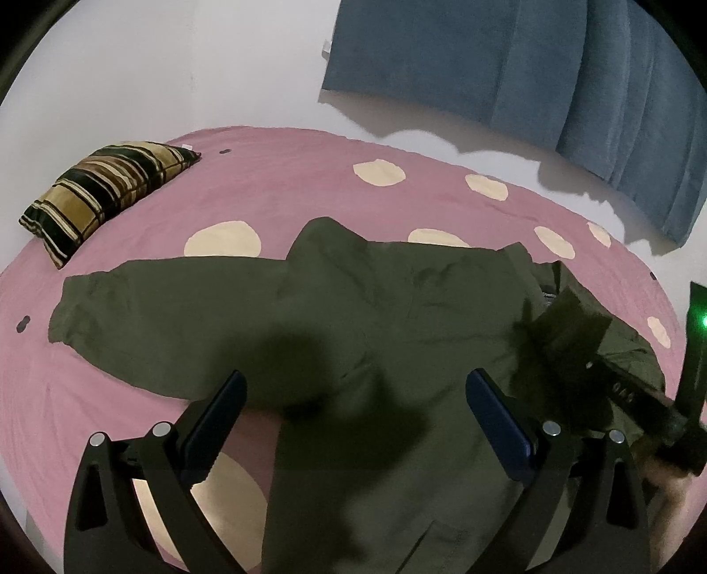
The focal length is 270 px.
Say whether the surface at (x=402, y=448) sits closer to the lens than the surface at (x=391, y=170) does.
Yes.
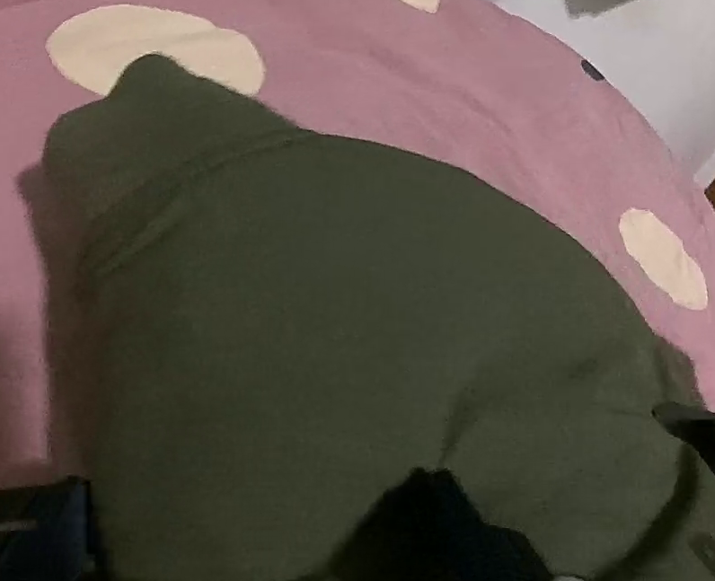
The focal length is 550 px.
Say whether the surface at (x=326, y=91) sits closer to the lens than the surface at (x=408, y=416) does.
No.
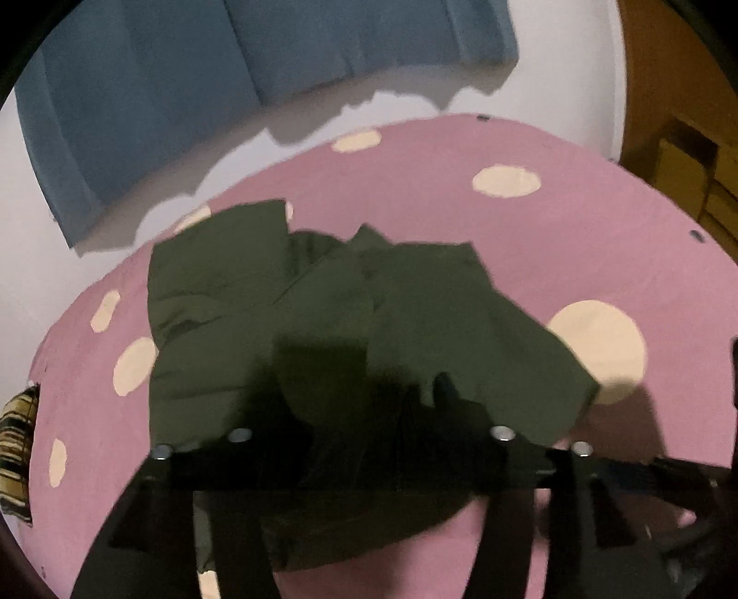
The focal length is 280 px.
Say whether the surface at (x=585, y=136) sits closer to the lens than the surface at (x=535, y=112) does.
No.
